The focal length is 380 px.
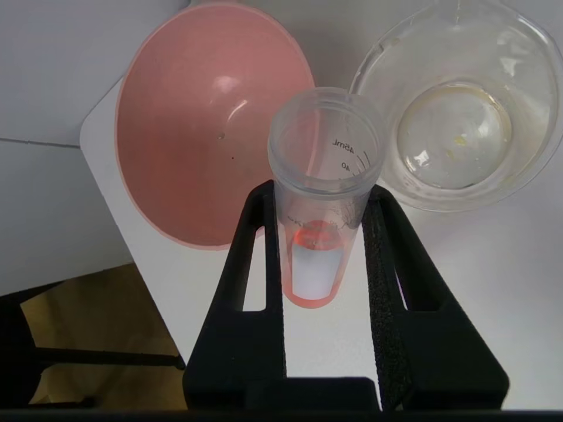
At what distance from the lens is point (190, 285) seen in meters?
0.345

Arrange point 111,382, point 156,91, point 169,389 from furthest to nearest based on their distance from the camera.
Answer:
point 111,382 > point 169,389 > point 156,91

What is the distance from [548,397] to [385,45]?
0.232m

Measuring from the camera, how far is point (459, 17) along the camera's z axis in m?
0.147

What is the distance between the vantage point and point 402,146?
9.98 inches

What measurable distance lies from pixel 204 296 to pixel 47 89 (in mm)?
223

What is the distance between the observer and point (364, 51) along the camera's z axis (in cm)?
26.2

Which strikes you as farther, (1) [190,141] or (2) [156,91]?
(1) [190,141]

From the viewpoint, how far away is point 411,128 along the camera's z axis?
0.250 meters

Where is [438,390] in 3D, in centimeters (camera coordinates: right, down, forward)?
(2.7, 3.0, 6.3)

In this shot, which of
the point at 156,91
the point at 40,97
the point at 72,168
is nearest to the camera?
the point at 156,91

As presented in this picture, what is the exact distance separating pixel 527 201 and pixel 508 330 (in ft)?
0.269

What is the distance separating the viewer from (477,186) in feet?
0.779

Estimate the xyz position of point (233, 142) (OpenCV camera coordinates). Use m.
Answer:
(-0.038, -0.055, 0.302)

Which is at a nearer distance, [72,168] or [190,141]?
[190,141]

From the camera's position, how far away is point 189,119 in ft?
0.968

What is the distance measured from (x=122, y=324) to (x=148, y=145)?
136.5cm

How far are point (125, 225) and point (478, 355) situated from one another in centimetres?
35.8

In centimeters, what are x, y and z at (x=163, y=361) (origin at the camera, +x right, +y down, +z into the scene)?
(-38.6, 49.6, 124.8)

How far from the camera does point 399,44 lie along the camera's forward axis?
0.157 m

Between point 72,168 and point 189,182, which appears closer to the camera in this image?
point 189,182

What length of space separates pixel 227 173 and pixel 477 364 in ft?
0.833

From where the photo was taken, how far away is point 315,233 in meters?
0.117
